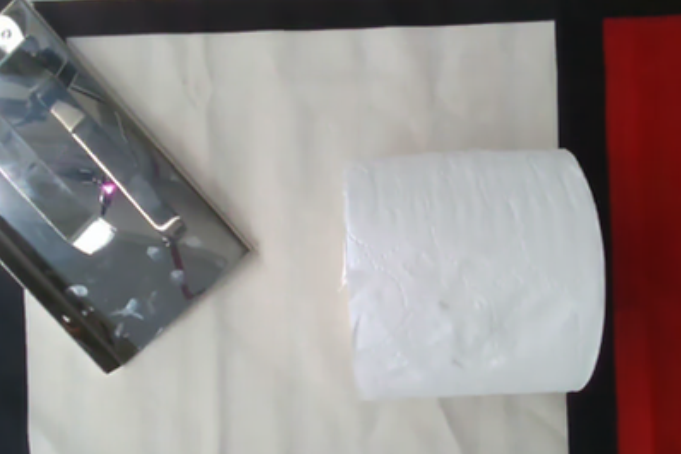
For my lab report, what is the width of the white roll? In centimeters, please. Use a full sentence.

To fit around the white roll, the fingers should spread 10.9 centimeters.

Distance of the white roll from the lens? In centimeters, please. Use a full sentence.

Seen from the camera, the white roll lies at a depth of 32.3 centimeters.

